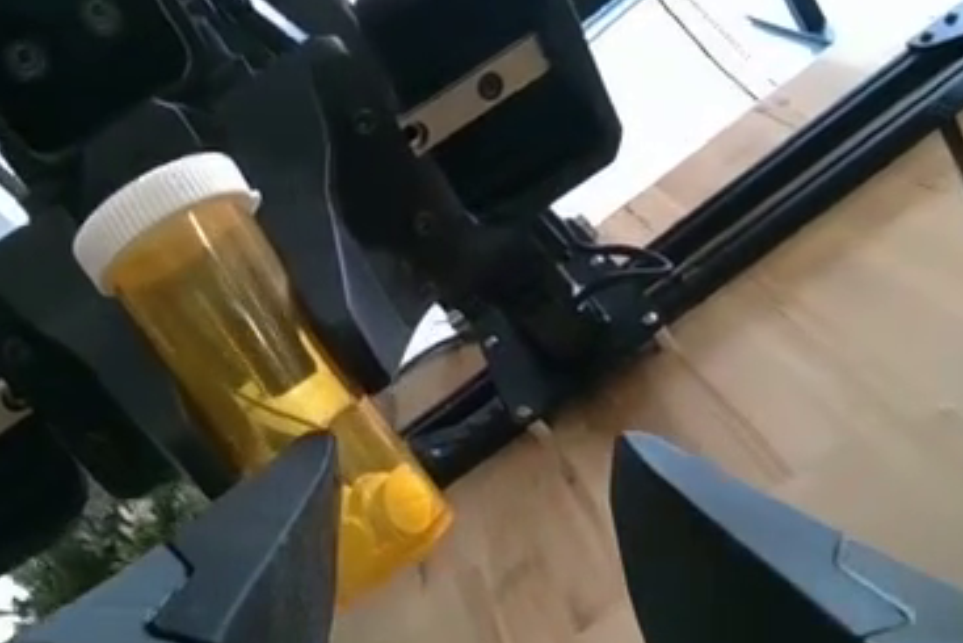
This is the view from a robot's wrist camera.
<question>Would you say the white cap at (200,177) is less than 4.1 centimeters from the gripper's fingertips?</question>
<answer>No</answer>
